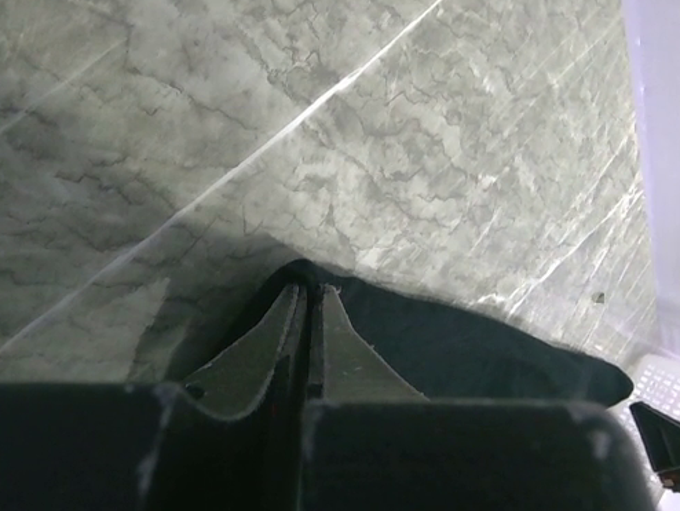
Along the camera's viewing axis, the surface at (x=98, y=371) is fourteen centimetres out.
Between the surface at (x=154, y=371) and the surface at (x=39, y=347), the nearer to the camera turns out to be the surface at (x=39, y=347).
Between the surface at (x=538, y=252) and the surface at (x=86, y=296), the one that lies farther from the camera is the surface at (x=538, y=252).
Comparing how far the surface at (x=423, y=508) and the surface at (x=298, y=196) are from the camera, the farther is the surface at (x=298, y=196).
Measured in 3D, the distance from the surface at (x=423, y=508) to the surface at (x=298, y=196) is fourteen centimetres.
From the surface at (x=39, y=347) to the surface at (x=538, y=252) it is twenty-eight centimetres.
